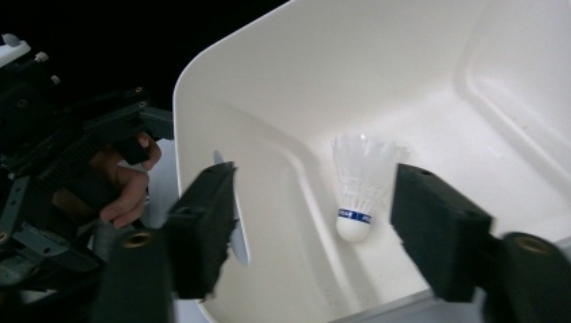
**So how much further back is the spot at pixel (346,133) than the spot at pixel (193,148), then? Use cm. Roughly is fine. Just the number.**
12

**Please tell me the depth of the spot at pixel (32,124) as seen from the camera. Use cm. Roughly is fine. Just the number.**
19

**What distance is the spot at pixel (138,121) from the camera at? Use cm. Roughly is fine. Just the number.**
22

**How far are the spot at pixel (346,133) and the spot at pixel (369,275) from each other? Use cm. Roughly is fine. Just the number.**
13

